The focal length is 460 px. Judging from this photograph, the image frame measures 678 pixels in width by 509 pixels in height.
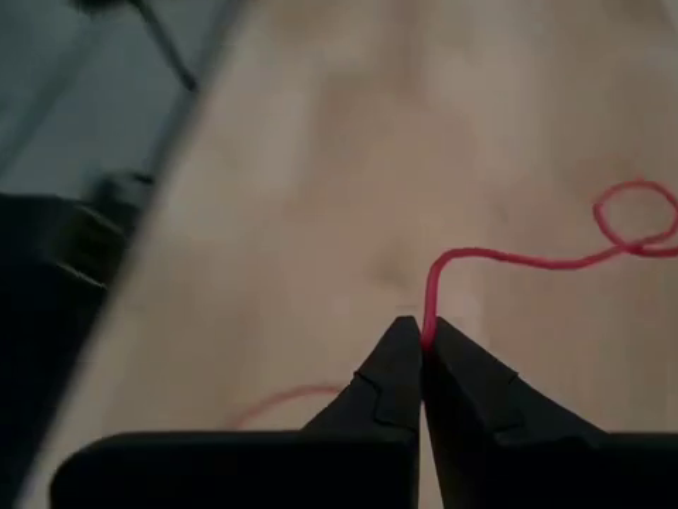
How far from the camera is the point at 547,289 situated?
224mm

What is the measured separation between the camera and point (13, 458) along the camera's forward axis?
282 millimetres

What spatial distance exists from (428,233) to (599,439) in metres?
0.236

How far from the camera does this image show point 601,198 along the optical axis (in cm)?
24.1

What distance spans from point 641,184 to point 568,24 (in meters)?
0.159

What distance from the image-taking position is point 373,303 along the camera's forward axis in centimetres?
25.5

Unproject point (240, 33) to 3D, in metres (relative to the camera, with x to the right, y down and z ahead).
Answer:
(-0.100, -0.229, 0.483)

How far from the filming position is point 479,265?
0.245 meters

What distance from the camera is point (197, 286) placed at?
30.8 cm

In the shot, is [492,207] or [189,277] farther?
[189,277]

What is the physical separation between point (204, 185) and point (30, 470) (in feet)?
0.689

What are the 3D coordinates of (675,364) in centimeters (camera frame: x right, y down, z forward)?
(14.6, 4.8, 18.6)

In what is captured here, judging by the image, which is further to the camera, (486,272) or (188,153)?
(188,153)

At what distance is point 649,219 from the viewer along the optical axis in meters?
0.224

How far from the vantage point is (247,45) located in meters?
0.463

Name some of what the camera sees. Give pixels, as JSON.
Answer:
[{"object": "red cord", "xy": [427, 314]}]

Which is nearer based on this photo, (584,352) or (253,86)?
(584,352)

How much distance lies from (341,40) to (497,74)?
0.517ft
